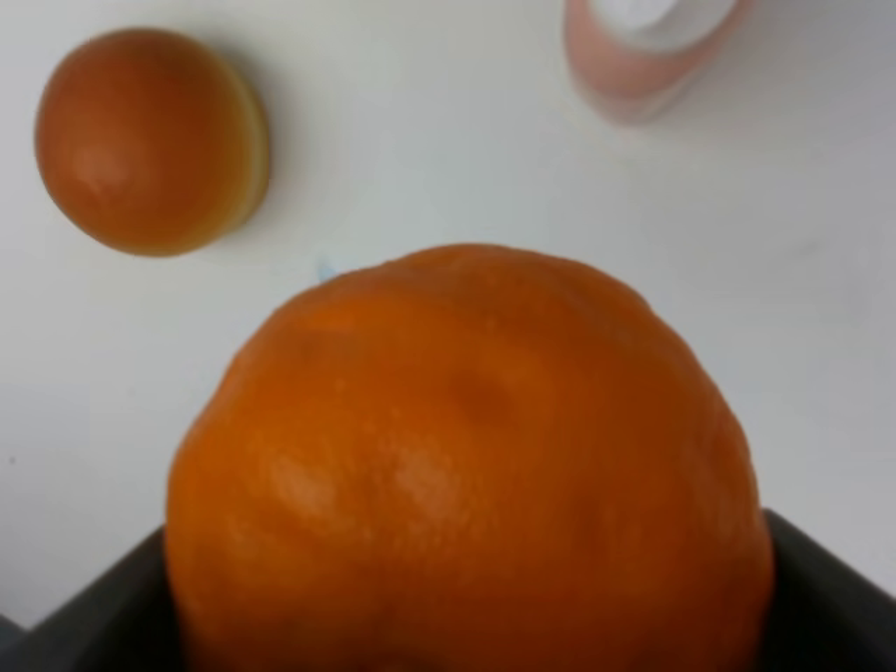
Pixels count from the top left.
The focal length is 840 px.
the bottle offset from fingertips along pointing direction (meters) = 0.08
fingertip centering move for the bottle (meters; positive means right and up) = +0.03, +0.06
